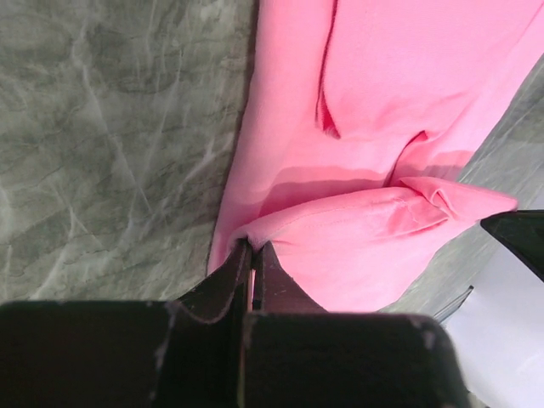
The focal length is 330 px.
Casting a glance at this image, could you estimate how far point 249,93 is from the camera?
128 mm

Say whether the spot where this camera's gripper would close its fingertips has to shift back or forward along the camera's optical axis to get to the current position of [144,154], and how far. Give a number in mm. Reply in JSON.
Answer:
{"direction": "back", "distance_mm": 32}

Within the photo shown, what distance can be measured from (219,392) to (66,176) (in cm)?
8.4

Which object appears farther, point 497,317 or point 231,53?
point 497,317

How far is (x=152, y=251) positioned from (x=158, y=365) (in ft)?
0.391

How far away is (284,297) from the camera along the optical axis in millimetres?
83

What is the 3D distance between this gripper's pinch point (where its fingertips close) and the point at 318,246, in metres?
0.048

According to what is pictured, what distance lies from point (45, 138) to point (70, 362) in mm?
89

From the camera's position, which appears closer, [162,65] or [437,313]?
[162,65]

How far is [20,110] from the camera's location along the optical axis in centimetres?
9.0

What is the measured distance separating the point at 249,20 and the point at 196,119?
0.125ft

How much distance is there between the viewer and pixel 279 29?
0.114m

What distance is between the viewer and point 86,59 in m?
0.091

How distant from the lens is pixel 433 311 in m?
0.657

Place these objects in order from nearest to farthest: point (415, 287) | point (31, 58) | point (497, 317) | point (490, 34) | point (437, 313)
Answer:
point (31, 58)
point (490, 34)
point (415, 287)
point (437, 313)
point (497, 317)

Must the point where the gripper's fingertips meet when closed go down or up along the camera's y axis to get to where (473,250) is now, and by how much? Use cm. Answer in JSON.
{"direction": "down", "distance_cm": 5.6}

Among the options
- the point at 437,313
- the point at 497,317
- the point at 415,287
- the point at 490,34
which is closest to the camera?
the point at 490,34

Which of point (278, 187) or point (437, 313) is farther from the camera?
point (437, 313)

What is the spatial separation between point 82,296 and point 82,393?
126 mm

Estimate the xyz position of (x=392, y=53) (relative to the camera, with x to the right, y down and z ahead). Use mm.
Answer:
(54, -67, 146)

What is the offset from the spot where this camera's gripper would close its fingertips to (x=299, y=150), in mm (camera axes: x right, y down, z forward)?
(20, -44, 10)

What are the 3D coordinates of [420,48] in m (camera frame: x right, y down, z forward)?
(0.069, -0.072, 0.151)

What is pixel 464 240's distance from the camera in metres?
0.471

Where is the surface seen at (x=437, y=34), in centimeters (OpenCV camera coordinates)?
(7.6, -7.8, 15.0)

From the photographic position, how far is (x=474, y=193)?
22.1 centimetres

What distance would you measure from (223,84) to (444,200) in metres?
0.160

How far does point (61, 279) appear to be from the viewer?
0.415 ft
